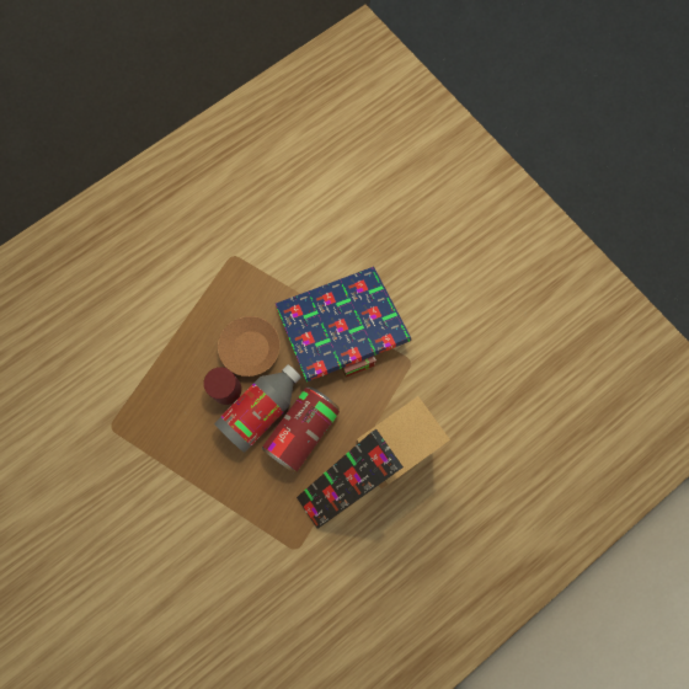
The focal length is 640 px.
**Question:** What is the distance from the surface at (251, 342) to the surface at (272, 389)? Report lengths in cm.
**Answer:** about 11.6 centimeters

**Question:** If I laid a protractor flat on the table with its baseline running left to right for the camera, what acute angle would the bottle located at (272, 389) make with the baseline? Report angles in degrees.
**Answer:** about 47 deg

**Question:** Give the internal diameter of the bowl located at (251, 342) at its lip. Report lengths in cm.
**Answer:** about 9.9 centimeters

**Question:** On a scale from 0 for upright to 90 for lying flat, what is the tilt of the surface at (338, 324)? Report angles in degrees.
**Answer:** about 73 deg

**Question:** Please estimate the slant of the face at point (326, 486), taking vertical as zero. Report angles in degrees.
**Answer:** about 31 deg

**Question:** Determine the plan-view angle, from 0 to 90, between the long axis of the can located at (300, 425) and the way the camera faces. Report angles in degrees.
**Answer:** about 35 deg

